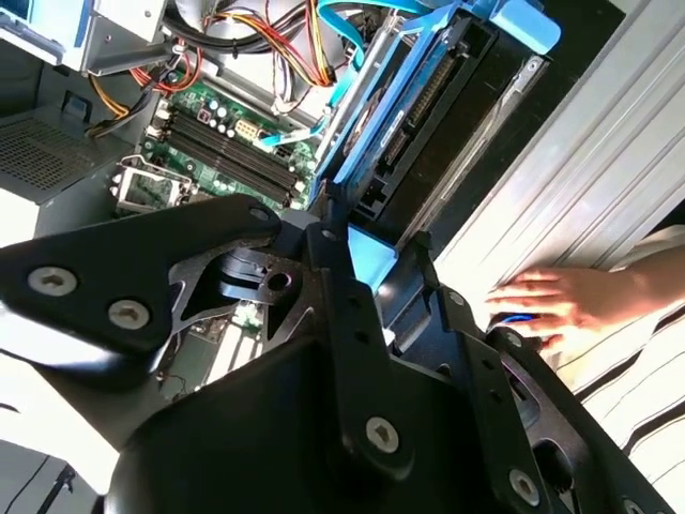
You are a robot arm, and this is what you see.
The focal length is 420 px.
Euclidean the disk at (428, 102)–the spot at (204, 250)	8.8 centimetres.
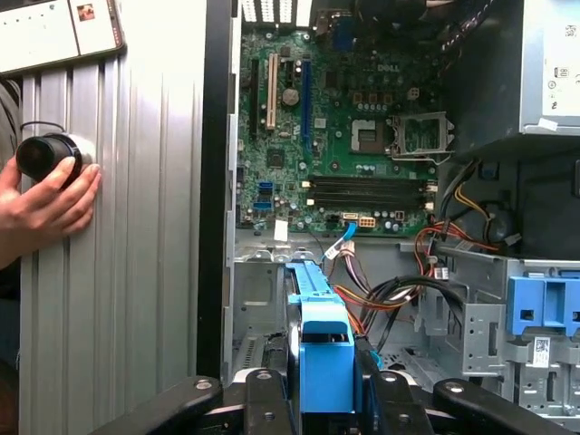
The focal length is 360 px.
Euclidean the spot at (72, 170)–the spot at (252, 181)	21.2 centimetres.
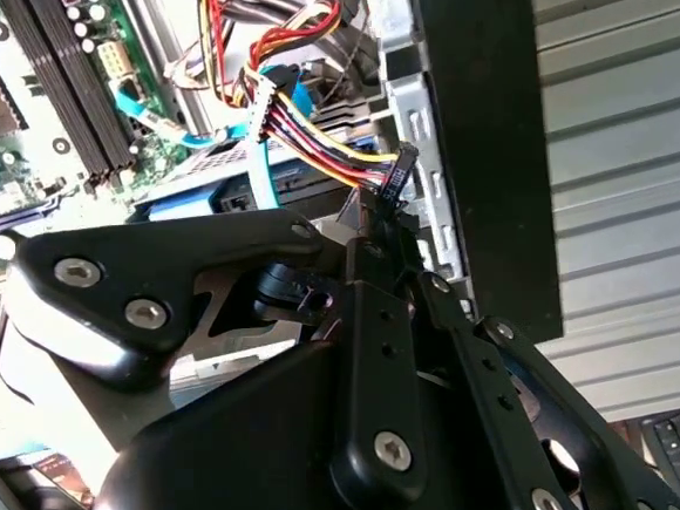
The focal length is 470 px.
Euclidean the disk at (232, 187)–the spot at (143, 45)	17.1 centimetres.
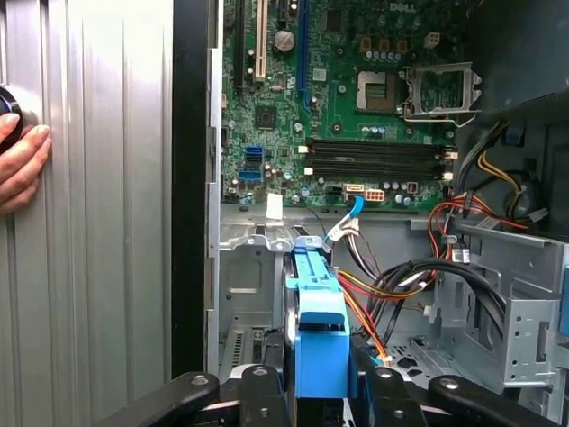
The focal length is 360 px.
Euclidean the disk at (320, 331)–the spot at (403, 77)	30.5 centimetres.
